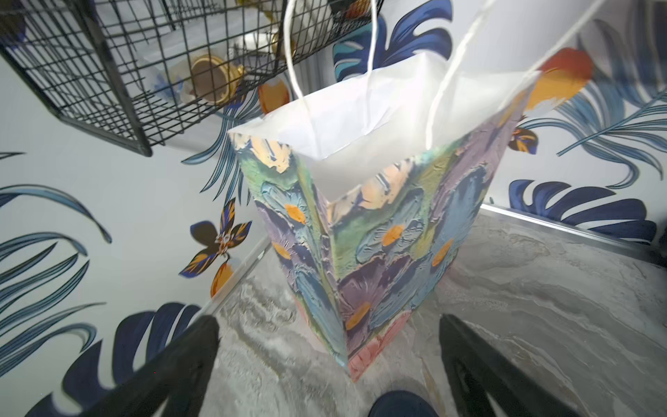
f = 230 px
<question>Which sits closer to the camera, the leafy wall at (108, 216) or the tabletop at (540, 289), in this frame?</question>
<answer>leafy wall</answer>
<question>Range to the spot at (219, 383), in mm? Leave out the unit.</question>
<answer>285</answer>
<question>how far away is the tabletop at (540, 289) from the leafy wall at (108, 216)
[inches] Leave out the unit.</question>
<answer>20.8</answer>
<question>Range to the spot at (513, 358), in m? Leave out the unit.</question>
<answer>0.269</answer>
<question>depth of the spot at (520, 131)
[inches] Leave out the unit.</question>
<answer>14.7</answer>
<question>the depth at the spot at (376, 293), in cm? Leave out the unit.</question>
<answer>17.8</answer>
